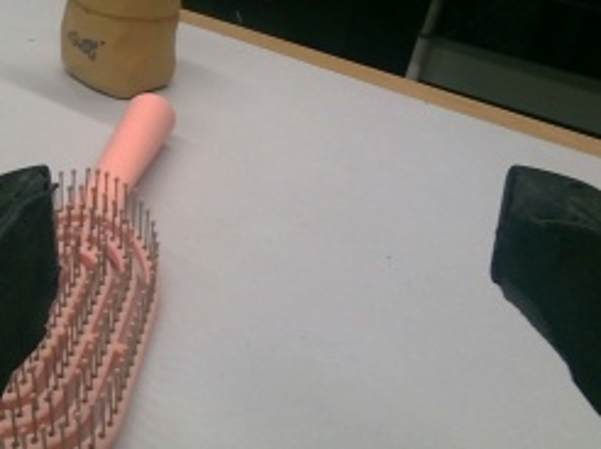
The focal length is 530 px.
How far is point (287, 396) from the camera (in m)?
0.186
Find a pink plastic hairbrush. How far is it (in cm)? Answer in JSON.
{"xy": [62, 408], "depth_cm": 16.3}
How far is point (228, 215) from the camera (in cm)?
27.0
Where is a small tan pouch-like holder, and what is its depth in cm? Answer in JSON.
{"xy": [118, 28], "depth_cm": 34.0}
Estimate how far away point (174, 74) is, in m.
0.416
